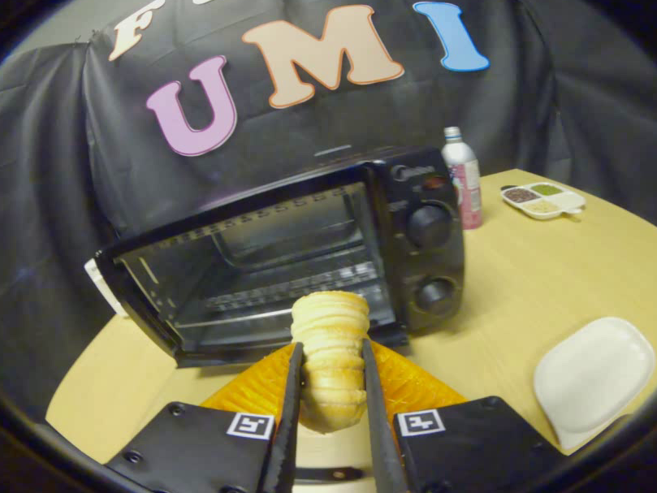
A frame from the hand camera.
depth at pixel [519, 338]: 20 centimeters
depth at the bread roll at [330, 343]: 13 centimeters
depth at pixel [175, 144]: 62 centimeters
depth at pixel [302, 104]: 56 centimeters
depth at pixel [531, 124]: 54 centimeters
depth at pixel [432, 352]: 23 centimeters
